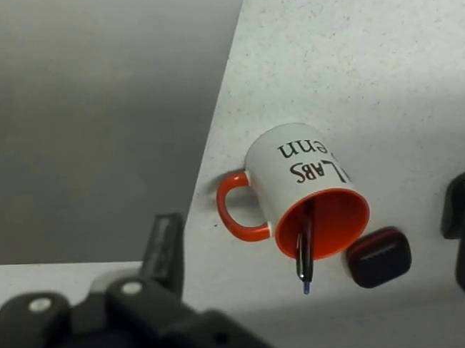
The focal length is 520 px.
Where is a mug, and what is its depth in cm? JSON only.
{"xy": [293, 173], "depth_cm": 44.5}
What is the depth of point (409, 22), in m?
0.45
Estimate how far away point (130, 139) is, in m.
0.44
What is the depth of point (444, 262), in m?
0.67
